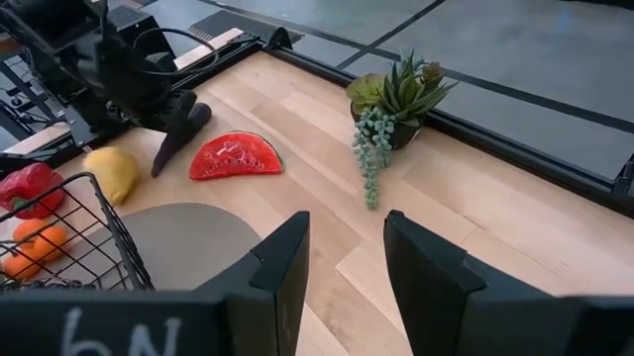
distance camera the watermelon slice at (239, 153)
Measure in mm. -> 483
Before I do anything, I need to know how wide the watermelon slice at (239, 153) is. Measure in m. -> 0.068
